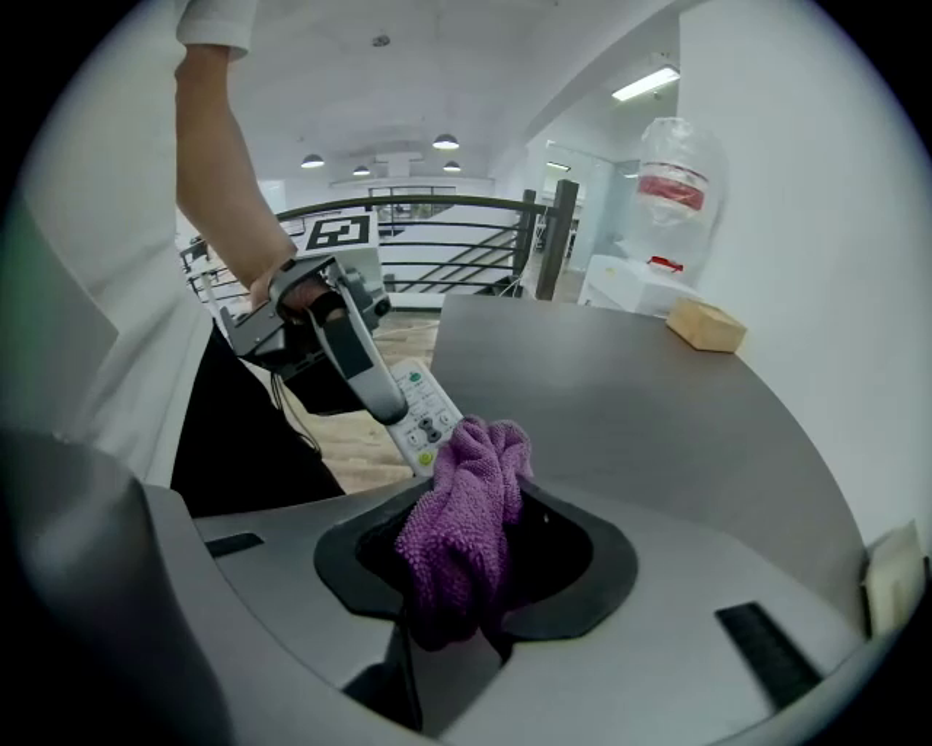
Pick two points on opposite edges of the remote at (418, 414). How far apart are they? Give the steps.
True size ≈ 4.7 cm
Edges: (389, 433), (447, 397)
Size in the image = √((447 - 389)² + (433 - 397)²) = 68 px
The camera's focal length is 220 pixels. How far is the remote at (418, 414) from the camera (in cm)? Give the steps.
Depth = focal length × true size / size in the image = 220 × 4.7 / 68 = 15.2 cm
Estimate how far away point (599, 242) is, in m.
3.245
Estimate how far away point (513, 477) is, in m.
0.094
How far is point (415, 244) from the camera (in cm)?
218.1
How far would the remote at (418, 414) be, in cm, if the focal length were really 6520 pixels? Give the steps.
Depth = focal length × true size / size in the image = 6520 × 4.7 / 68 = 450.6 cm
